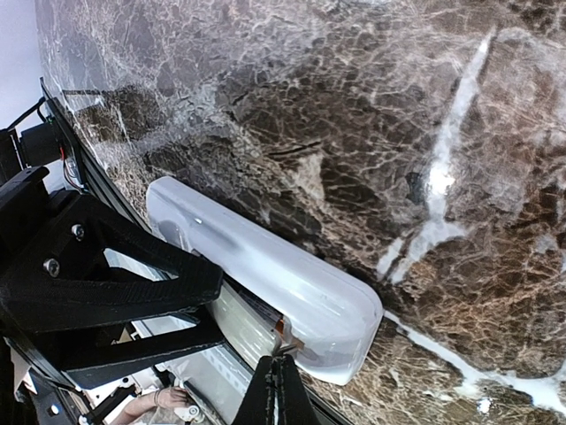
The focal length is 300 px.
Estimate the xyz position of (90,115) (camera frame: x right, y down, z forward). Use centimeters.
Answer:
(-16.9, -8.9, 23.3)

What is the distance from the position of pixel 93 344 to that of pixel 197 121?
0.347 ft

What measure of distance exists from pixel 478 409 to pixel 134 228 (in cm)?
15.3

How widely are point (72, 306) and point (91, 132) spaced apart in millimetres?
233

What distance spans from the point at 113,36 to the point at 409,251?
0.19 m

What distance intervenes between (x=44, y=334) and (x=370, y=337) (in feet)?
0.41

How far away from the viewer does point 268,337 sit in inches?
3.61

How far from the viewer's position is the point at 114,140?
0.678 feet

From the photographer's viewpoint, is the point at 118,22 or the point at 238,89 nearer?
the point at 238,89

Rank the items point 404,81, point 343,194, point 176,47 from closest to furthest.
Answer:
point 404,81
point 343,194
point 176,47

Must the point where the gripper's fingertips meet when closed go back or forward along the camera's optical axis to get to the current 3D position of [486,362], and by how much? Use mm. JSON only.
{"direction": "back", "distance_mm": 24}

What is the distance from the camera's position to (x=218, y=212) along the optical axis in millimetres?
121

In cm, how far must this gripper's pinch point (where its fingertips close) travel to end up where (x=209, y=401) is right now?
45.4

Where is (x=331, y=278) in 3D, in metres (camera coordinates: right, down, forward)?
(0.018, 0.020, 0.092)

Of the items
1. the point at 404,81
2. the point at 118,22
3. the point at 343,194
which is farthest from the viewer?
the point at 118,22

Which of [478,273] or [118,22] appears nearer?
[478,273]

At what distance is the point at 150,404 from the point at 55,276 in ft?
3.07

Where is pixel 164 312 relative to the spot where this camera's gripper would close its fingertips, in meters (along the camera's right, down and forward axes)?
(-0.038, -0.018, 0.001)

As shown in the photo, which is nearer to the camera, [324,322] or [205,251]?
[324,322]

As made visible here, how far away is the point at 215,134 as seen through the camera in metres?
0.11

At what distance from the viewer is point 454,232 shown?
0.214ft

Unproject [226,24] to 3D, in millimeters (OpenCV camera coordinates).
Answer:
(-16, -62, 85)

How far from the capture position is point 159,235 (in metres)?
0.15

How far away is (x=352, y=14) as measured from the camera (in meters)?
0.06

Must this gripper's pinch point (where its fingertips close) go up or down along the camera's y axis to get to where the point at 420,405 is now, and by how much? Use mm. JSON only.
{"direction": "down", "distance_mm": 27}

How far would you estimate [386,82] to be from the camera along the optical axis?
0.06m

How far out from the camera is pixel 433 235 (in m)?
0.07
